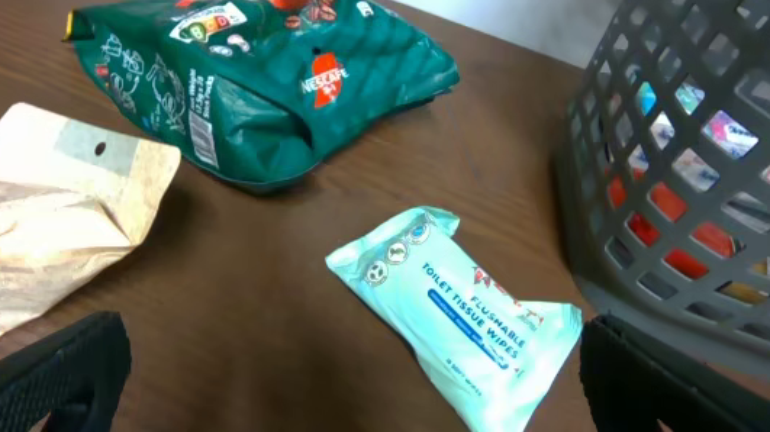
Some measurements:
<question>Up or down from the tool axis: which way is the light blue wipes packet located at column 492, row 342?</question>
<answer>Down</answer>
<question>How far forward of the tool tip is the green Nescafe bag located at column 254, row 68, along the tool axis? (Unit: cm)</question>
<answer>~20.4 cm</answer>
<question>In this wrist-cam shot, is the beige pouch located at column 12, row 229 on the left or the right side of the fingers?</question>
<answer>Left</answer>
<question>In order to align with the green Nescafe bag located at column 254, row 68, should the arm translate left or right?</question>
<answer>Left</answer>
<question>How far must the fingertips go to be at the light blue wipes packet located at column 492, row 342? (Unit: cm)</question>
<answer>~14.8 cm</answer>
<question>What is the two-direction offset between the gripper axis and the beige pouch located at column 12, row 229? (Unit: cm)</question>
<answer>14.0 cm left, 3.4 cm down</answer>
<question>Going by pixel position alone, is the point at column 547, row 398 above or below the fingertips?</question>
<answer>Below</answer>
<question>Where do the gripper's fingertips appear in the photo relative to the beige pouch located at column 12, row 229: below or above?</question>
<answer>Below</answer>
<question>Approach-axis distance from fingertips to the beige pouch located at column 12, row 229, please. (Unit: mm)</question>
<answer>~91 mm</answer>
